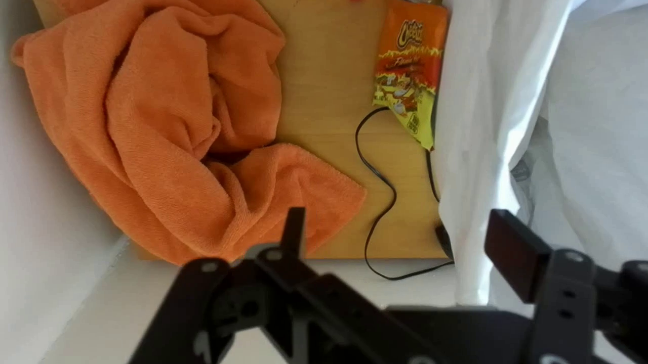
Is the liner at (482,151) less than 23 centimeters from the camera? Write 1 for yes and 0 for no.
1
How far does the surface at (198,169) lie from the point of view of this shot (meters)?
0.366 meters.
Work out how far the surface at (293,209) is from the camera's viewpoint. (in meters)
0.155 meters.
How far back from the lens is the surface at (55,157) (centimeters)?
48.6 centimeters.
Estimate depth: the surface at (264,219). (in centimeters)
41.7 centimeters.
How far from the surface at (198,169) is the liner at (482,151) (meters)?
0.279 meters.
